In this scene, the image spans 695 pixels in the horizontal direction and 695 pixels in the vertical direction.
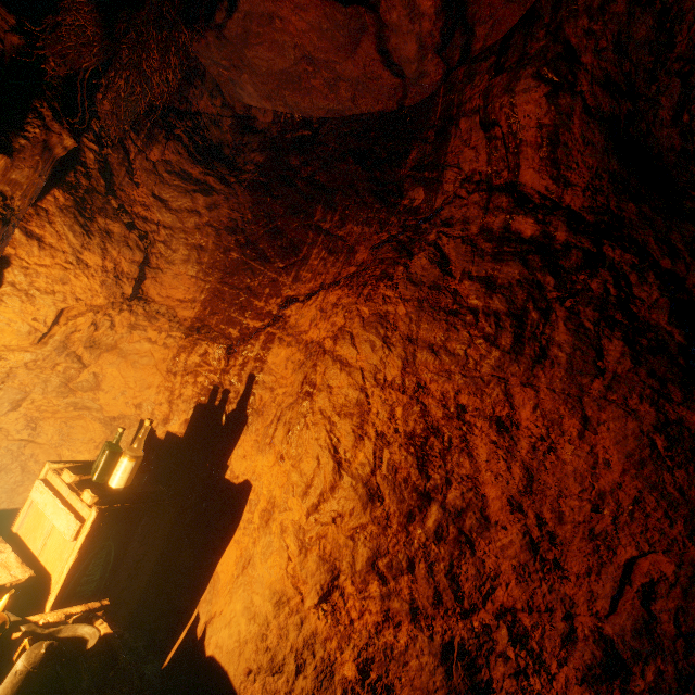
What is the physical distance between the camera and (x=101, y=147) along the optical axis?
2754 millimetres

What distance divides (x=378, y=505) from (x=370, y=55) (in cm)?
312

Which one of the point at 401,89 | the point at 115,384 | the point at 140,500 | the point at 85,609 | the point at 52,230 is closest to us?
the point at 85,609

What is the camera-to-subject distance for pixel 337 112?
126 inches

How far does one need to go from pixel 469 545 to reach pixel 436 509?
26 centimetres

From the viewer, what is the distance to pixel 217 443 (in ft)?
9.59

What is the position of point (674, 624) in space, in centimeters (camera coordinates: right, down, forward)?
(163, 138, 173)

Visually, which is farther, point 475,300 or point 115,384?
point 115,384

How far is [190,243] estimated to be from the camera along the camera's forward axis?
129 inches

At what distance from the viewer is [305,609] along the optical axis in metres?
1.95

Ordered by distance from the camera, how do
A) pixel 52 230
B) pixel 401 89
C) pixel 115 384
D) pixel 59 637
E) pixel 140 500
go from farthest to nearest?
pixel 115 384
pixel 401 89
pixel 52 230
pixel 140 500
pixel 59 637

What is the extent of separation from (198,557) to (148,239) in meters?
2.69

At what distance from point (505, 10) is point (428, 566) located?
10.6ft

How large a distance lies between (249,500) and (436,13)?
348cm

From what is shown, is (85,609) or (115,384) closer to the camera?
(85,609)

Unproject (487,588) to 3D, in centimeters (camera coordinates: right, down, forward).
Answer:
(77, 133, 192)

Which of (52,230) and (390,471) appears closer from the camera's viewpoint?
(390,471)

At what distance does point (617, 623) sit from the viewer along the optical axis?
1.78 metres

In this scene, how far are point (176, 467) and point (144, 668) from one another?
1.29 metres

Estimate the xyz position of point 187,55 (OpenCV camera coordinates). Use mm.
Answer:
(-1467, -2670, 3182)

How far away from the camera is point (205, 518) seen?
2736mm

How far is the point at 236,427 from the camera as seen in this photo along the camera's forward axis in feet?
9.56

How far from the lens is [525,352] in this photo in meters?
2.01
